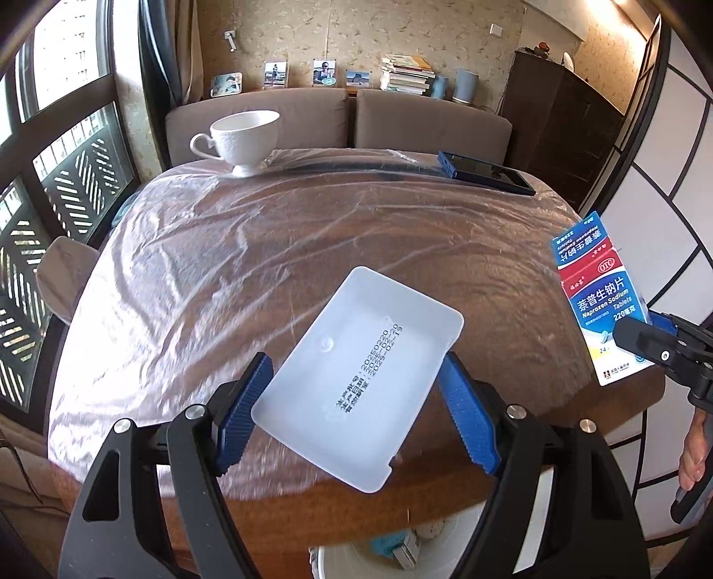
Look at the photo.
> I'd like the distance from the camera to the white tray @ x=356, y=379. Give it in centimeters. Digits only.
9.3
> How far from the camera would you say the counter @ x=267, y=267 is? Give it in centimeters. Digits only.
21.1
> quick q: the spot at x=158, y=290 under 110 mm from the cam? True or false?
False.
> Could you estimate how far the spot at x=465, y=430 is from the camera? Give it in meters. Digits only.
0.081
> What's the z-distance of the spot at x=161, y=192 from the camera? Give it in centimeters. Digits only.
27.5
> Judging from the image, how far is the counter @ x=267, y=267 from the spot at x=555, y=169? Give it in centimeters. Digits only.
181.4
